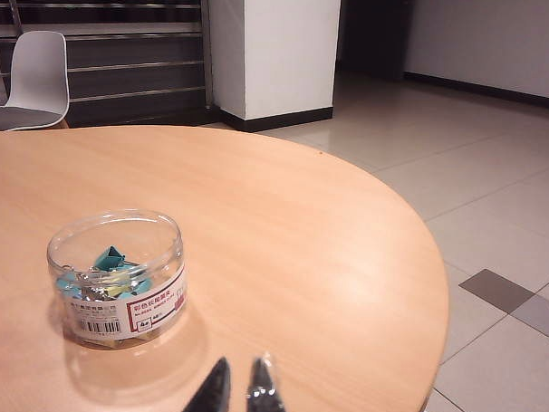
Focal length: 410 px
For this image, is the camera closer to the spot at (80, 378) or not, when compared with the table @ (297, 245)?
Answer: Yes
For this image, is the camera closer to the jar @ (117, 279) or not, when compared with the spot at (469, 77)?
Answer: Yes
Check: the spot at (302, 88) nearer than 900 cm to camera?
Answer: Yes
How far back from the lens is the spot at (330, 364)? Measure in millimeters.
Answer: 300 mm
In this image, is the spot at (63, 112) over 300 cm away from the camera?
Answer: No
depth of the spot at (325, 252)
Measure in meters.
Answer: 0.431 m
